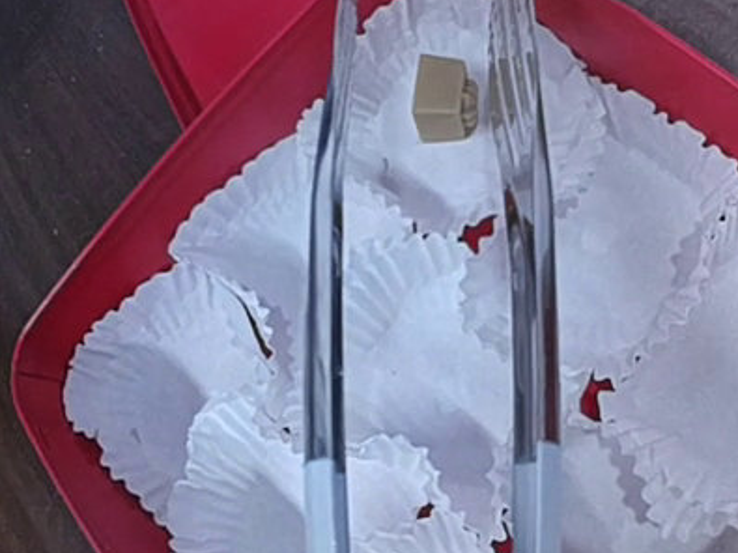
**Estimate the camera's range to the red box at (x=101, y=292). Round it.**
Roughly 18 cm.

**Estimate the camera's range to the spot at pixel (x=600, y=496). Round it.**
Roughly 15 cm.

**Estimate the camera's range to the spot at pixel (x=497, y=354). Round it.**
Roughly 16 cm.

